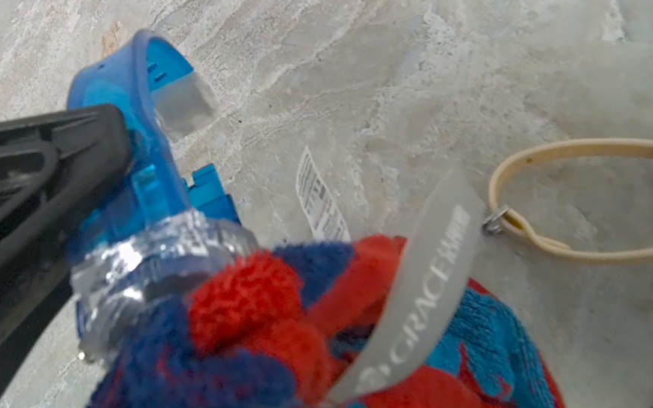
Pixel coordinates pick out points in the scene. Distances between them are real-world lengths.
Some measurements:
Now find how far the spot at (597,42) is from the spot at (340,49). 124 millimetres
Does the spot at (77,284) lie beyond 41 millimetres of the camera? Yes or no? yes
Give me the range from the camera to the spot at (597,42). 271 millimetres
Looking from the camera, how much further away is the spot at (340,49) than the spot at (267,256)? 223 millimetres
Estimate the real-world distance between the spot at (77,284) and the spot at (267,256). 32 millimetres
